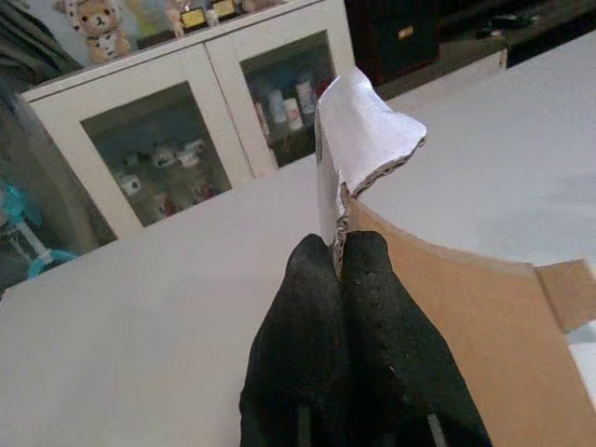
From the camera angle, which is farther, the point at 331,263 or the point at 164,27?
the point at 164,27

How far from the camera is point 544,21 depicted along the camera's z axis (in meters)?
1.097

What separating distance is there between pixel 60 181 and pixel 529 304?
111.1cm

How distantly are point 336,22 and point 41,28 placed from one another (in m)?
0.706

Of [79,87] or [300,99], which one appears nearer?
[79,87]

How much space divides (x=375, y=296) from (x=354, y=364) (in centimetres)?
1.3

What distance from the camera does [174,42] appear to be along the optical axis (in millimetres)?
780

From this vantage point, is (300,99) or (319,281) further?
(300,99)

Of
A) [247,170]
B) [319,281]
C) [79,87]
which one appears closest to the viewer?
[319,281]

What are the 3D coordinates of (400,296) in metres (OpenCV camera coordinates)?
(0.018, 0.013, 0.069)

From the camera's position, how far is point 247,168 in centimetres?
93.6

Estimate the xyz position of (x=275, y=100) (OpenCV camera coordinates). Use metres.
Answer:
(-0.065, -0.310, 0.941)

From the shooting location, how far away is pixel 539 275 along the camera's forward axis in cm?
22.8

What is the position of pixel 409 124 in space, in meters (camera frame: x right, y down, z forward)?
(0.025, -0.024, 0.089)

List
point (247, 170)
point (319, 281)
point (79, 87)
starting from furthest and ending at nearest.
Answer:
1. point (247, 170)
2. point (79, 87)
3. point (319, 281)

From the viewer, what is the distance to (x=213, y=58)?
32.00 inches

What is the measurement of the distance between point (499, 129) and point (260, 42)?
0.589m

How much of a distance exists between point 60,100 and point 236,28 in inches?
15.06

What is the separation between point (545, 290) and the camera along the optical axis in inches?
8.67

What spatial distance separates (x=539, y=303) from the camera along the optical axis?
0.213 m

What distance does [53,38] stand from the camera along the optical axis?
0.929 metres

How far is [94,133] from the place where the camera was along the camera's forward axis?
794mm

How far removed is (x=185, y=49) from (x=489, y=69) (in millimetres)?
864
